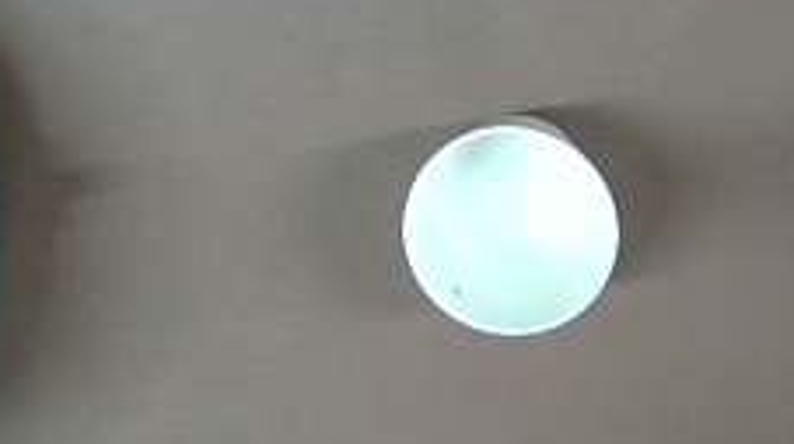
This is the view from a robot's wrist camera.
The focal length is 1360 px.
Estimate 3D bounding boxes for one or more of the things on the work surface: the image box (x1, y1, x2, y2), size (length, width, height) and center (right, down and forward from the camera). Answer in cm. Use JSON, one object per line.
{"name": "white round cup", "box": [402, 115, 619, 336], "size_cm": [7.6, 7.5, 7.4], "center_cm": [4.5, -0.3, 53.4]}

